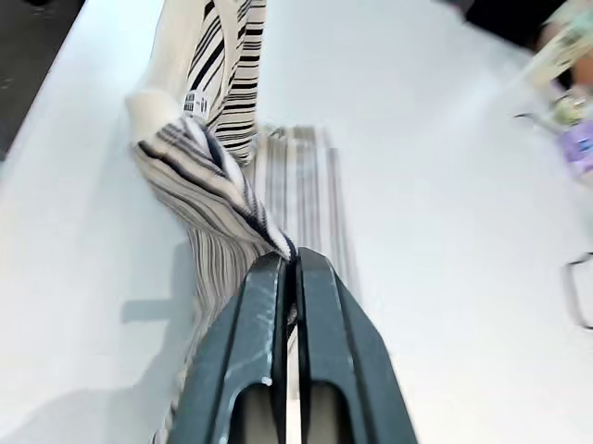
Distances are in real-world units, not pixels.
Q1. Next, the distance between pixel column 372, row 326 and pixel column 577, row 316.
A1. 0.497 metres.

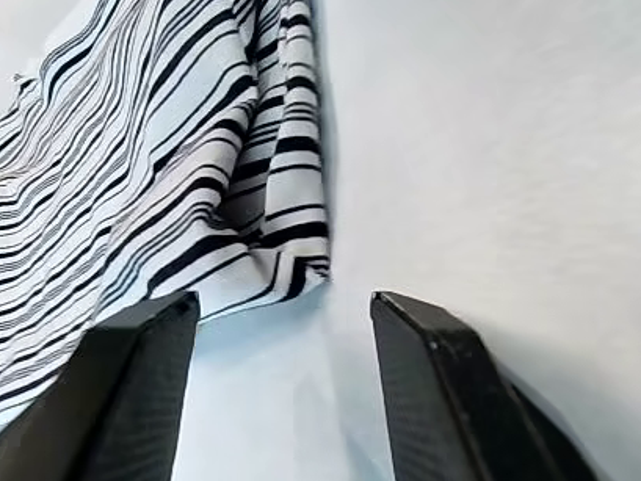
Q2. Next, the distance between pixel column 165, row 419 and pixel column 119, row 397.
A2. 0.017 metres.

